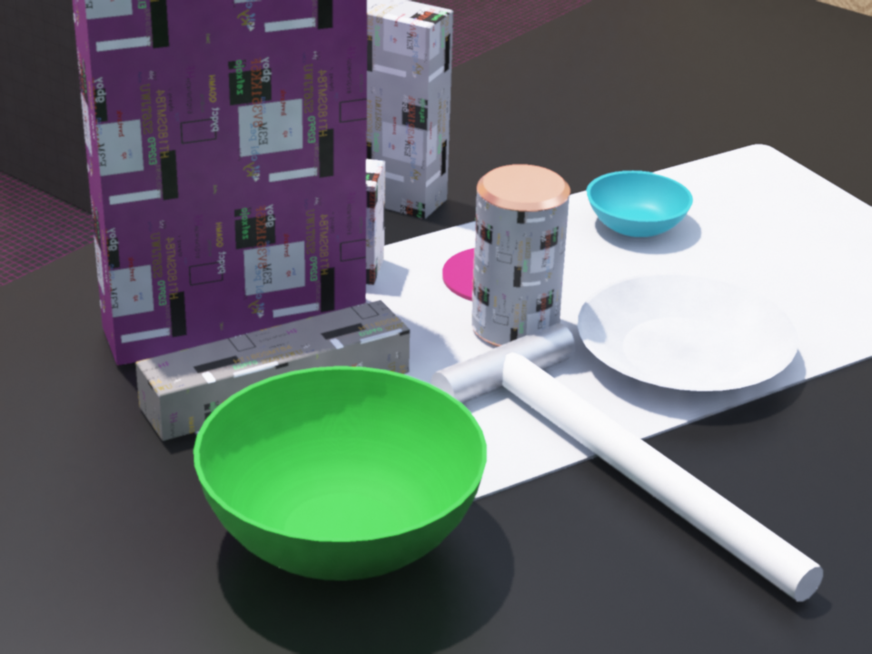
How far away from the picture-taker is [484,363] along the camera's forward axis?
1.195m

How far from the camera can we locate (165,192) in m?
1.168

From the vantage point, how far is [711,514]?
106.6 centimetres

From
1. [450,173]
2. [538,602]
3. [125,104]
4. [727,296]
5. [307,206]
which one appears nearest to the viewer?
[538,602]

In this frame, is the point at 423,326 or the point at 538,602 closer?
the point at 538,602

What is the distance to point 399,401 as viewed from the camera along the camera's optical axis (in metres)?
1.111

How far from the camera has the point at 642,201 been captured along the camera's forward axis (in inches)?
56.77

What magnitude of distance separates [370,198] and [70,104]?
1.708 m

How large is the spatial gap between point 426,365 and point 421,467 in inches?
5.98

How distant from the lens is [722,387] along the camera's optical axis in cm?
118.3

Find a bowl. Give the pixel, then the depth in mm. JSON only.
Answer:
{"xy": [639, 202], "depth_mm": 1442}

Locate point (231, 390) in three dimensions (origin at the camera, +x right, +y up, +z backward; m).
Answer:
(-0.138, -0.043, -1.158)

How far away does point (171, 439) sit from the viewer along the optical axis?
115.8 cm

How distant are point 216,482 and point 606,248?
46.1 centimetres

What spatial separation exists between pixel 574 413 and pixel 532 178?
18.1 centimetres

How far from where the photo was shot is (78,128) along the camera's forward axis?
2.891 m

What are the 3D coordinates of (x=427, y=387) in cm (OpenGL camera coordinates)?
(-0.6, -3.9, -109.7)

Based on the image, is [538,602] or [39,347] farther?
[39,347]
